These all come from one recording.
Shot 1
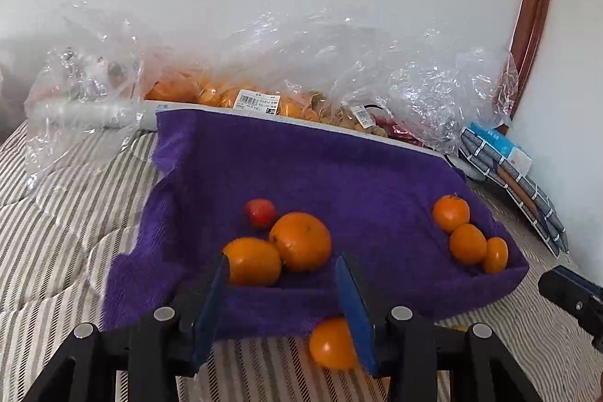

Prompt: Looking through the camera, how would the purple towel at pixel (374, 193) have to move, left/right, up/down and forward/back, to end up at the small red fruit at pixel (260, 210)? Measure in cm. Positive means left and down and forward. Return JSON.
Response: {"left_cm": 11.2, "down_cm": 1.0, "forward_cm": -8.4}

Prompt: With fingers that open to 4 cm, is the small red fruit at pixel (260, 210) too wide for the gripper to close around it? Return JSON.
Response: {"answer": false}

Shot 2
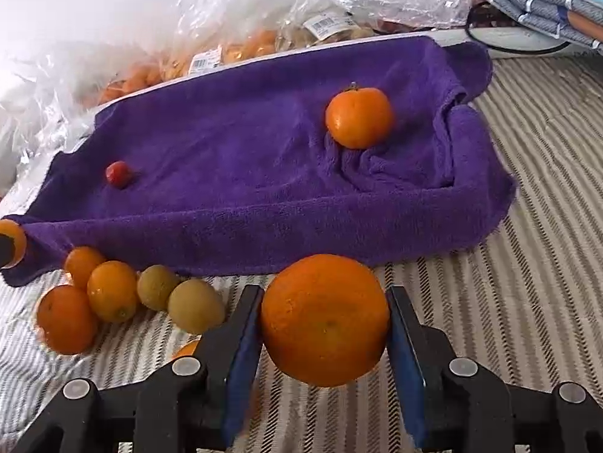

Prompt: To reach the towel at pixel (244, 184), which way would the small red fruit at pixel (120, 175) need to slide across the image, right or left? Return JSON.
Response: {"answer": "right"}

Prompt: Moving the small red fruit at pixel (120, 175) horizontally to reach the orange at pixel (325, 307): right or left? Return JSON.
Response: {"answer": "right"}

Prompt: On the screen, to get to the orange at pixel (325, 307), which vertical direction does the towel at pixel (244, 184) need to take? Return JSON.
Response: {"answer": "down"}

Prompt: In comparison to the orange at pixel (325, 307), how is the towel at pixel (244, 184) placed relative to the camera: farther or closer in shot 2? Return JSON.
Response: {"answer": "farther"}

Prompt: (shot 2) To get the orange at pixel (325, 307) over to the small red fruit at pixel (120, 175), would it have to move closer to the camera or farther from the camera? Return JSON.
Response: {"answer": "farther"}

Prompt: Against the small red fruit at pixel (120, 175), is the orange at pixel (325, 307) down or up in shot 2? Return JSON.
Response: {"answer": "down"}

